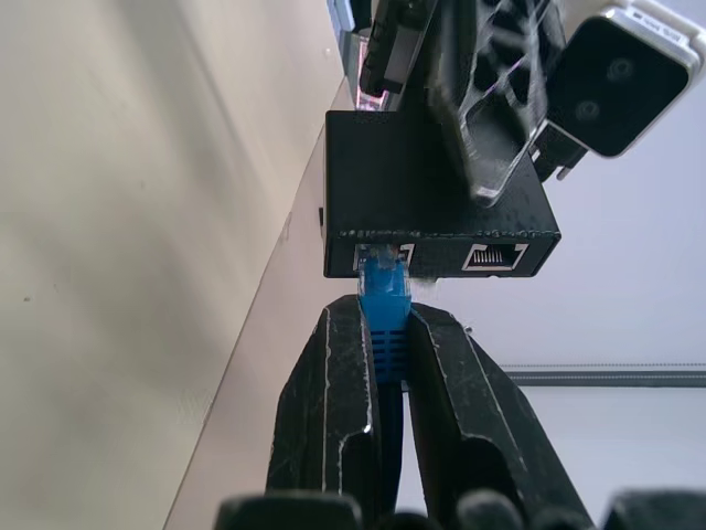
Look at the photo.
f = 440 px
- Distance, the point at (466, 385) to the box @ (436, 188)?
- approx. 4.7 centimeters
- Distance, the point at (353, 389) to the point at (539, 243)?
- approx. 5.6 centimeters
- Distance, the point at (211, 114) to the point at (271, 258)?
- approx. 10.3 centimeters
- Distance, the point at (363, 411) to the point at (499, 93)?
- approx. 7.3 centimeters
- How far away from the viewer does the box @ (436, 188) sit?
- approx. 9.7 centimeters
